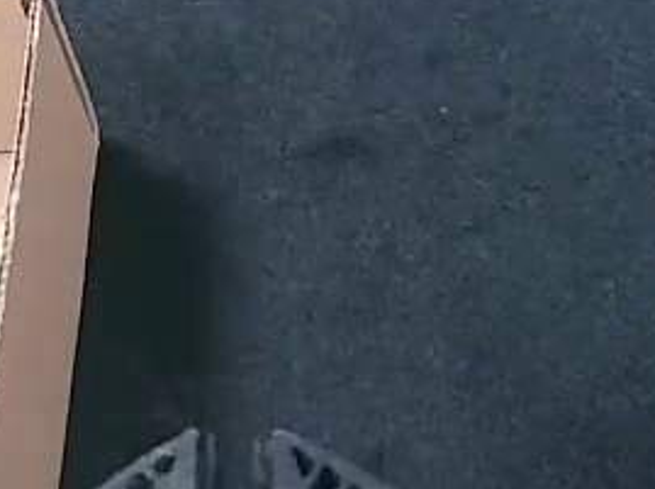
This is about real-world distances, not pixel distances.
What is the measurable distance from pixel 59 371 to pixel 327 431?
0.172ft

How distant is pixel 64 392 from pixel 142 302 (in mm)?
25

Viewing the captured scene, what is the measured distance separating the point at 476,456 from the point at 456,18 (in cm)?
10.5

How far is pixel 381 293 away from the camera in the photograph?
225 mm

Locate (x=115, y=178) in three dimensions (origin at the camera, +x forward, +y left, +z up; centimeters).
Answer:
(24.1, 4.6, 1.4)

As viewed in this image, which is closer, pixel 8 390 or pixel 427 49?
pixel 8 390

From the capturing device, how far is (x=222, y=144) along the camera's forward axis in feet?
0.803

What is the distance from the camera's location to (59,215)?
211mm

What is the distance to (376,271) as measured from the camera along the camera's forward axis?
0.227 metres

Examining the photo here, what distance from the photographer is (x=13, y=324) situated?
0.600 feet

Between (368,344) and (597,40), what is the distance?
9.1 cm

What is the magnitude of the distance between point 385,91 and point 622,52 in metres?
0.053

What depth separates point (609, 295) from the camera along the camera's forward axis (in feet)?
0.729

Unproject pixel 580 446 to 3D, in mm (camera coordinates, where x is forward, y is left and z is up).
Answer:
(207, -48, -38)

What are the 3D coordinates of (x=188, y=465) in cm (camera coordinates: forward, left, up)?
(12.6, 1.6, -2.6)

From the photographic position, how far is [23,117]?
19.2 centimetres

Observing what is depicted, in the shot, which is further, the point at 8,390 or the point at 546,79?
the point at 546,79

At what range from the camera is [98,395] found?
8.53 inches

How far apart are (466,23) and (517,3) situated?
1.3cm

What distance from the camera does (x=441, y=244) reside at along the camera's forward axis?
9.04 inches
